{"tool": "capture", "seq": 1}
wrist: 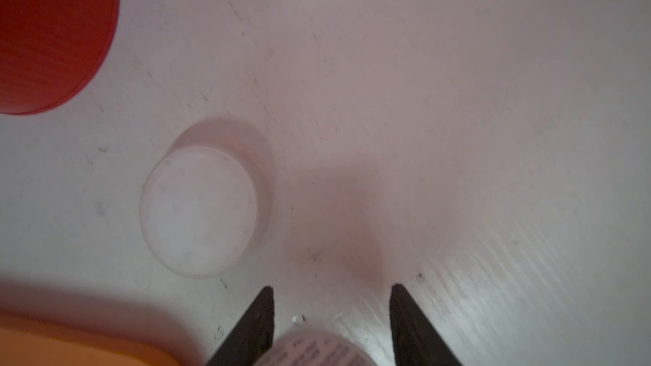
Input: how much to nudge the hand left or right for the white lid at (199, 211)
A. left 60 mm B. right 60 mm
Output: A
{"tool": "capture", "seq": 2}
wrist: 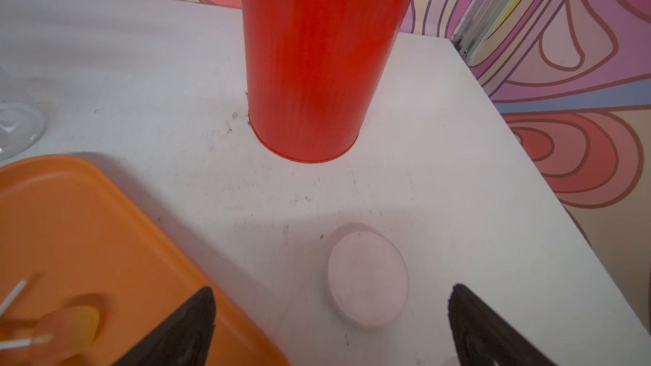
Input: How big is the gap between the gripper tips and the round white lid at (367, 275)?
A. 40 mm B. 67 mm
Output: B
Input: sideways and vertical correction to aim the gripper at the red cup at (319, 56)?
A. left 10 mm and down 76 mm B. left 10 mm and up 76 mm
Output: B
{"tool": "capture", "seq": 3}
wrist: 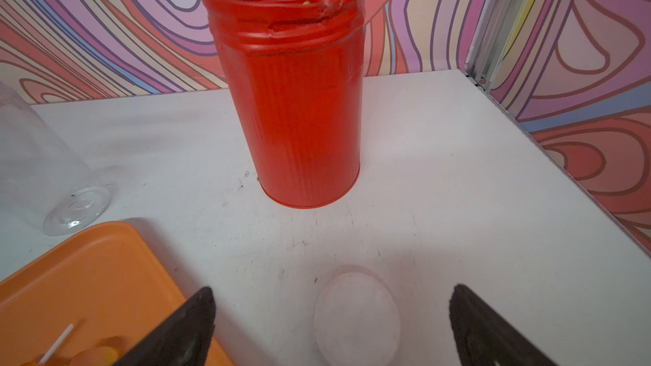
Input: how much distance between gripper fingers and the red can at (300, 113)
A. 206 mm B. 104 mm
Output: B
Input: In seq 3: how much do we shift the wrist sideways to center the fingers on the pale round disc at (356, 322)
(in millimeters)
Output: right 12 mm
